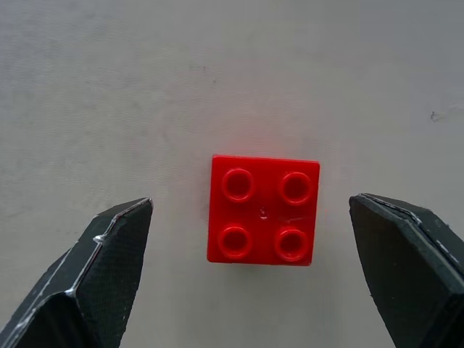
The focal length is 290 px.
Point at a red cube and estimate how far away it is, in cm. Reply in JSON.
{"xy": [263, 199], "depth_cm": 9.9}
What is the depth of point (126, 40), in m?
0.12
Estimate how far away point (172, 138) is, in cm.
12.4
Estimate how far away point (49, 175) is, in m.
0.12
